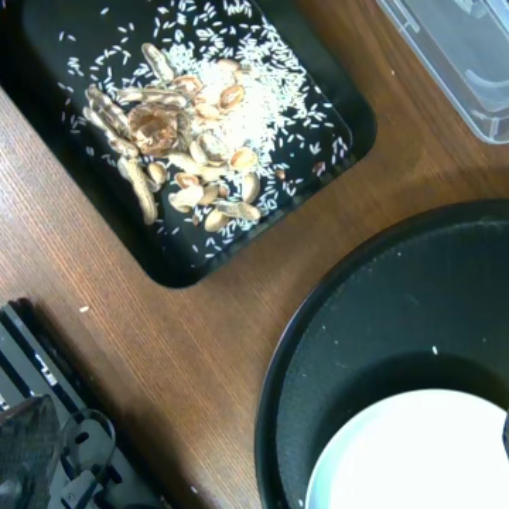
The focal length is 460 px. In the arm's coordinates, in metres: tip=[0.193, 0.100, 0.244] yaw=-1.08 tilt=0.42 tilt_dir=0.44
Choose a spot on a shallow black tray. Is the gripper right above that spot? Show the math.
Shallow black tray: at (61, 44)
Going straight down, the gripper lands at: (278, 288)
Offset right in the image ≈ -0.163 m
Offset up in the image ≈ 0.182 m
Image right, in the arm's axes = (cos(yaw), sin(yaw)) = (cos(-1.08), sin(-1.08)) = (0.471, -0.882)
Image up, in the arm's axes = (-sin(yaw), cos(yaw)) = (0.882, 0.471)
Move = offset right × image right + offset up × image up = -0.163 × (0.471, -0.882) + 0.182 × (0.882, 0.471) = (0.084, 0.229) m
Goal = tip + move = (0.193, 0.100) + (0.084, 0.229) = (0.277, 0.329) m
Length of the move = √(0.084² + 0.229²) = 0.244 m
Lined up (within 0.02 m)? 0.244 ≥ 0.02, so no
